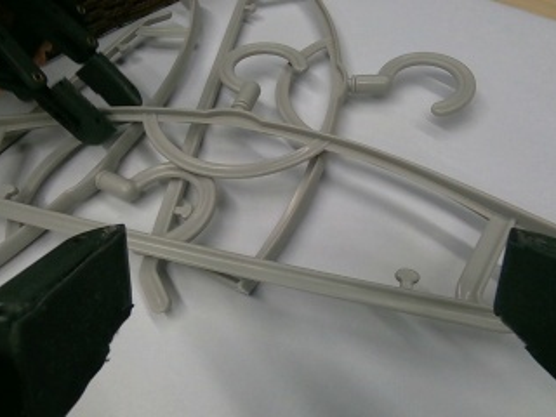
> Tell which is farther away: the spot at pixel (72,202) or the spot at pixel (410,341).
the spot at pixel (72,202)
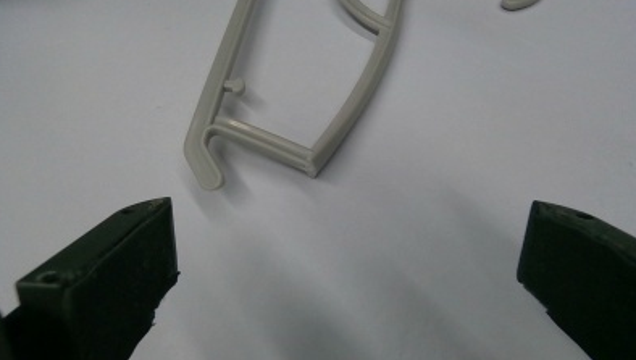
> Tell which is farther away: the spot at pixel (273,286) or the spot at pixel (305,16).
the spot at pixel (305,16)
